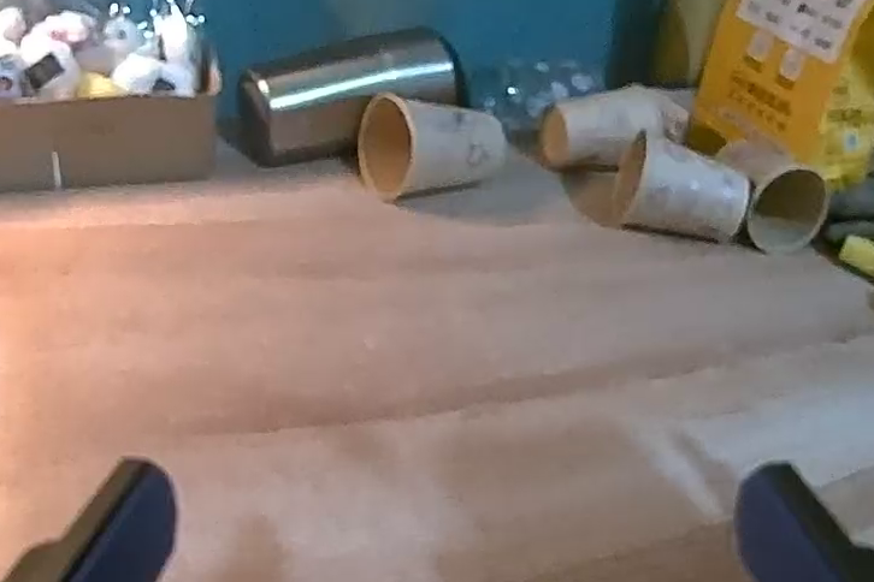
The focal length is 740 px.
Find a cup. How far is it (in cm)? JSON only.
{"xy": [417, 147], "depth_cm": 46.2}
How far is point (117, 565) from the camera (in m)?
0.087
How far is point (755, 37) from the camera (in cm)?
56.0
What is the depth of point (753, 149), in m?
0.535
